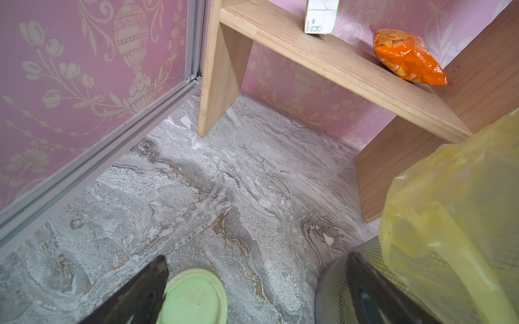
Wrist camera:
Prompt: If the image is split into two equal columns numbered 0 and 1 from the right, which holds the wallpaper near (92, 56), column 1 or column 0?
Response: column 1

Prompt: If the pale green lid near (195, 303) and the wallpaper near (92, 56) swapped places, which way would the wallpaper near (92, 56) have to move across the image, left or right?
Response: right

Prompt: Judged from the camera's view, is the sentence 'the pale green lid near (195, 303) is not on the gripper's left' false or true?
Response: false

